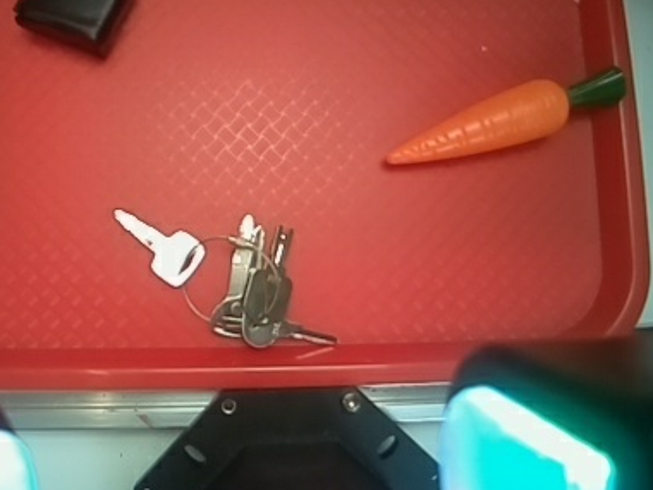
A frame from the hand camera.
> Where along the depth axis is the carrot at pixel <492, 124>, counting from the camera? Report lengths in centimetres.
28.4 cm
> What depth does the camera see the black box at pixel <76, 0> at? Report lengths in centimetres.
28.4 cm
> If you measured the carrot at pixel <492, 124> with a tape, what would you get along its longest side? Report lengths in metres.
0.131 m
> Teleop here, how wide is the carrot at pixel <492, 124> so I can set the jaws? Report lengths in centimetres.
2.7 cm
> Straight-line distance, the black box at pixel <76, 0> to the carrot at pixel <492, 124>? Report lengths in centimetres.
22.0 cm
